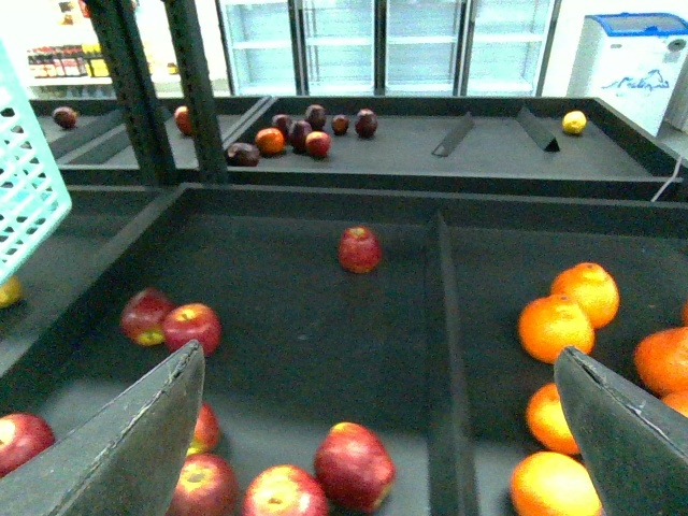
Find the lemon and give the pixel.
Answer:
[575,120]

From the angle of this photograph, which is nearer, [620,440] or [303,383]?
[620,440]

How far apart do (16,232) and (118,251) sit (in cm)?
28.1

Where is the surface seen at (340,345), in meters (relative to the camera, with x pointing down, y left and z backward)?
(0.127, 0.006, -0.658)

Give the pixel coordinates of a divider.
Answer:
(441, 324)

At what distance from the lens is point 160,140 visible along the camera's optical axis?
0.988 m

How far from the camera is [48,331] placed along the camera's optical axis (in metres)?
0.596

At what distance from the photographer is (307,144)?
1.285m

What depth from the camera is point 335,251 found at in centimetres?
86.1

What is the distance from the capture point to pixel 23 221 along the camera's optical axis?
53.1 centimetres

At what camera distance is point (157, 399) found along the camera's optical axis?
77 mm

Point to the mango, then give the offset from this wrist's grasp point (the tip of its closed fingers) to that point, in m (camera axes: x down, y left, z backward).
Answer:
(242, 154), offset (-0.326, 0.291, -1.089)

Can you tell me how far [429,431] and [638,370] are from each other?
0.290 m

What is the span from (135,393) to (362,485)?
39.2cm

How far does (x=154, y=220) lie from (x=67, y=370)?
0.337 meters

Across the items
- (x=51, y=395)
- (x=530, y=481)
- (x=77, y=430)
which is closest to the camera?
(x=77, y=430)

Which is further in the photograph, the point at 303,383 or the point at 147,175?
the point at 147,175

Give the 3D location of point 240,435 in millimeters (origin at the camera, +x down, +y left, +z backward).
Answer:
(212, 128, -522)

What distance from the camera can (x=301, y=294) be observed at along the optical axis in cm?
76.1

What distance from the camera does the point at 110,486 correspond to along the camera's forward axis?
0.065 metres
